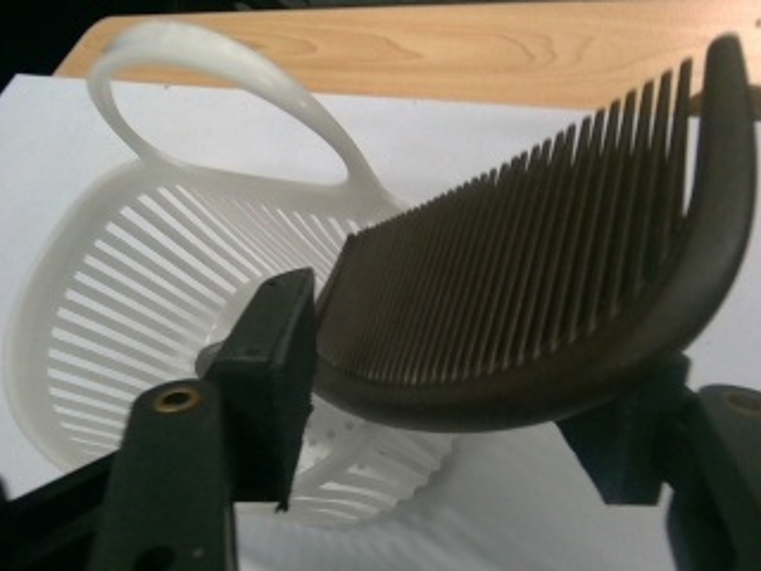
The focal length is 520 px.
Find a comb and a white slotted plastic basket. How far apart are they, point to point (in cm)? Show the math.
Comb: pixel (512, 300), depth: about 6.6 cm
White slotted plastic basket: pixel (179, 231), depth: about 20.6 cm
Offset in the image plane: about 9.9 cm
Depth offset = 20.6 - 6.6 = 14.0 cm
Straight-line distance = sqrt(offset in the image plane^2 + depth offset^2) = sqrt(9.9^2 + 14.0^2) = 17.1 cm
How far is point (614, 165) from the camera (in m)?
0.063
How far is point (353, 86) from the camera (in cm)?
33.0
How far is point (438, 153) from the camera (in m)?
0.255
